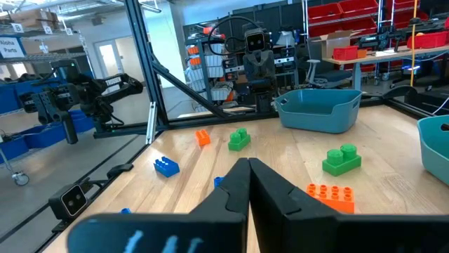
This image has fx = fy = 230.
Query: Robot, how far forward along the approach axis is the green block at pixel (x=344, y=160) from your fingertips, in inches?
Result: About 10.0 in.
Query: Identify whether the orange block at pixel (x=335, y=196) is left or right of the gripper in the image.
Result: Right.
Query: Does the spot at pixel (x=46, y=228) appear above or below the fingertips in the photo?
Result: Below.
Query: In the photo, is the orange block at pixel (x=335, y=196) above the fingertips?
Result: No.
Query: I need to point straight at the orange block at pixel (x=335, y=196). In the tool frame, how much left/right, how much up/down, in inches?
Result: 5.6 in right, 5.7 in down.
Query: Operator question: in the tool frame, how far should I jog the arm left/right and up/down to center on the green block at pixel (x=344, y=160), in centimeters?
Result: 19.6 cm right, 13.8 cm down.
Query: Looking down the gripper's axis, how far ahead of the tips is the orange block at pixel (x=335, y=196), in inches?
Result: About 6.6 in.
